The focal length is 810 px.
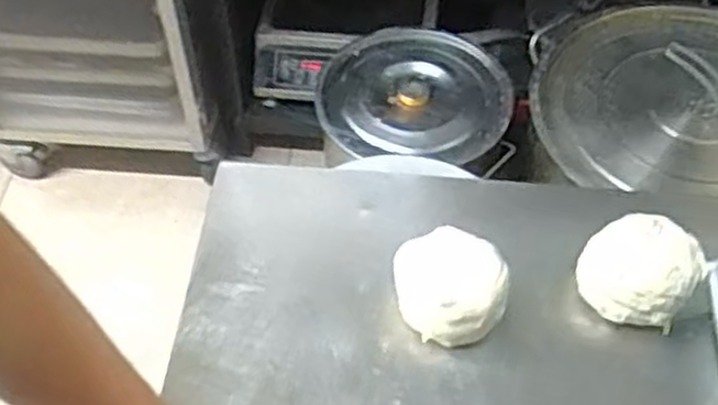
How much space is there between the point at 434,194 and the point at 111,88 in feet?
3.55

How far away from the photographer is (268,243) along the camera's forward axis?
635 millimetres

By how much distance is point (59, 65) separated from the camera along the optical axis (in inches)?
60.51

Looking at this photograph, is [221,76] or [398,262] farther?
[221,76]

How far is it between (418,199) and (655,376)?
0.21 m

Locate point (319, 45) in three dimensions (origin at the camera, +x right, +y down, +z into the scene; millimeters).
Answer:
(-82, -306, 1609)

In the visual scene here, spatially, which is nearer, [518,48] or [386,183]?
[386,183]

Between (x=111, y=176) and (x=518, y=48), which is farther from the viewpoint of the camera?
(x=111, y=176)

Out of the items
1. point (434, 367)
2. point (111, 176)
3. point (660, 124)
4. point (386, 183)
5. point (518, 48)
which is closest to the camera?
point (434, 367)

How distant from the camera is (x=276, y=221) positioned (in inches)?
25.72

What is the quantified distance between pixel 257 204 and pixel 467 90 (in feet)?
2.60

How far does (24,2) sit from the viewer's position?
1.43 m

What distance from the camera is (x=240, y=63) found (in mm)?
1694

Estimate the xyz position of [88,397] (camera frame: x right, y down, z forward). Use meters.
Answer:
(-0.148, 0.107, 0.427)

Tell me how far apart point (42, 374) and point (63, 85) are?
50.15 inches

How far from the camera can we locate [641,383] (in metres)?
0.56

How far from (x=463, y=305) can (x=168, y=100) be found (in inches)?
44.30

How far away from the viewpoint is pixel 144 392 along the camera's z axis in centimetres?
45.2

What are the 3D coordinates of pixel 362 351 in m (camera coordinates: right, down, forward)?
(0.001, 0.106, 0.565)

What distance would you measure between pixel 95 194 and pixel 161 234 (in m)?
0.30

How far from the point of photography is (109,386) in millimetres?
435

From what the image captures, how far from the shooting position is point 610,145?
125.0 centimetres

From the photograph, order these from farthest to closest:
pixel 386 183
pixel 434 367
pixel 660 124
pixel 660 124
pixel 386 183
pixel 434 367
